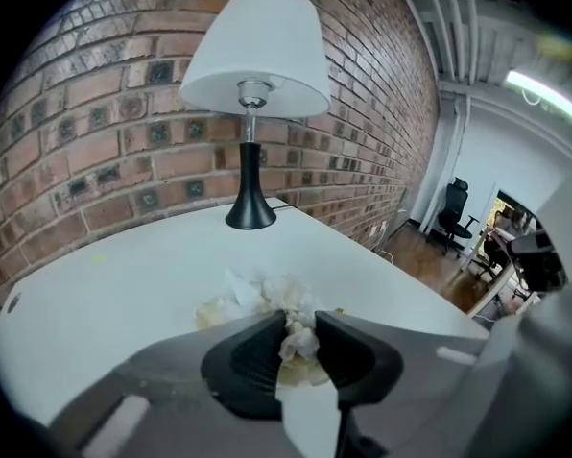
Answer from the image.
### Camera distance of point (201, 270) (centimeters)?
~15.6 centimeters.

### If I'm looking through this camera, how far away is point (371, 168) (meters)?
~0.670 meters.

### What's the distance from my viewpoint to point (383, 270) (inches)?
~6.8 inches.

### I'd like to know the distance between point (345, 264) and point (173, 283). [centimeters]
~21.3 centimeters.

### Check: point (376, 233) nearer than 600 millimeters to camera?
No.

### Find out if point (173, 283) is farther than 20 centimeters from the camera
No.

